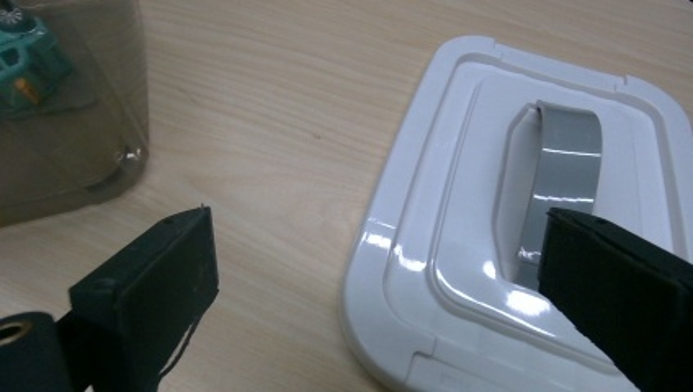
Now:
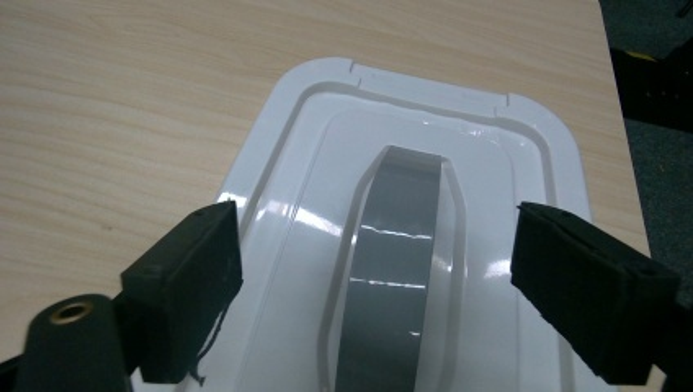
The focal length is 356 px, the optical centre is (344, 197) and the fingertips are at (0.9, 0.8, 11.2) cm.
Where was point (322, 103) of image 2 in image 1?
[471, 70]
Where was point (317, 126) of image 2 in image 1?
[469, 86]
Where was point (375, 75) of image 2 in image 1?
[513, 52]
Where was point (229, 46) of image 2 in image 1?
[389, 22]
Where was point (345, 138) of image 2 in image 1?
[491, 97]
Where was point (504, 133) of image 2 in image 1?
[621, 105]
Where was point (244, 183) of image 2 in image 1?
[421, 120]
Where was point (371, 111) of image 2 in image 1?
[510, 80]
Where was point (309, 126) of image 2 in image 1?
[462, 86]
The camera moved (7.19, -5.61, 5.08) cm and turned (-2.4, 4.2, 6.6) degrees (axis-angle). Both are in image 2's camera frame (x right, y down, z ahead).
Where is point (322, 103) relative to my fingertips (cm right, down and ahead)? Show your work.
In image 1: (471, 70)
Lens distortion: small
Corrected for the turn = (471, 70) rotated by (2.4, -4.2, -6.6) degrees = (428, 44)
Parallax in x = 428 - 322 = 106 px
Pixels from centre = 428 - 344 = 84 px
Depth = (focal length * move right - pixels from centre * move ahead) / parallax = (356 * 7.19 - 84 * 5.08) / 106 = (2559.64 - 426.72) / 106 = 2132.92 / 106 = 20.1 cm
Right of the camera = (x - centre x) * depth / focal length = (322 - 344) * 20.1 / 356 = -1.2 cm
Down from the camera = (y - centre y) * depth / focal length = (103 - 197) * 20.1 / 356 = -5.3 cm
From the fingertips = (right, down, depth) - fingertips = (-1.2, -5.3, 20.1) - (0.9, 0.8, 11.2) = (-2.1, -6.1, 8.9) cm
Would the fingertips close on that exact spot? no
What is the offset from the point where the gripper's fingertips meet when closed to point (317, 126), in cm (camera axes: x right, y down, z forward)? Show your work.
In image 1: (469, 86)
Lens distortion: small
Corrected for the turn = (469, 86) rotated by (2.4, -4.2, -6.6) degrees = (428, 60)
Parallax in x = 428 - 317 = 111 px
Pixels from centre = 428 - 344 = 84 px
Depth = (focal length * move right - pixels from centre * move ahead) / parallax = (356 * 7.19 - 84 * 5.08) / 111 = (2559.64 - 426.72) / 111 = 2132.92 / 111 = 19.2 cm
Right of the camera = (x - centre x) * depth / focal length = (317 - 344) * 19.2 / 356 = -1.5 cm
Down from the camera = (y - centre y) * depth / focal length = (126 - 197) * 19.2 / 356 = -3.8 cm
From the fingertips = (right, down, depth) - fingertips = (-1.5, -3.8, 19.2) - (0.9, 0.8, 11.2) = (-2.4, -4.6, 8.0) cm
Would the fingertips close on that exact spot? no
